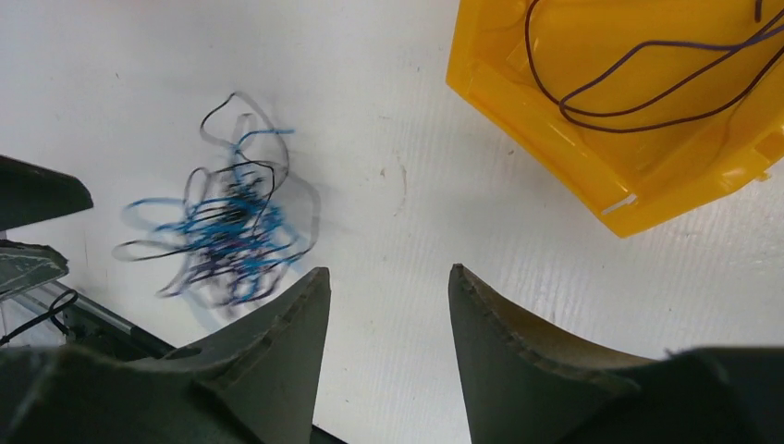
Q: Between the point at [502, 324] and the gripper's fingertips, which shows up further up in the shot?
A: In the shot, the gripper's fingertips appear further up.
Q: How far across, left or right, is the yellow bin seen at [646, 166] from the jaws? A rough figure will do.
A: For the yellow bin: 5 inches to the right.
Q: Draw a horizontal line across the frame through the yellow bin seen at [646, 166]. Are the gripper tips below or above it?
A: The gripper tips appear below the yellow bin seen at [646, 166] in the frame.
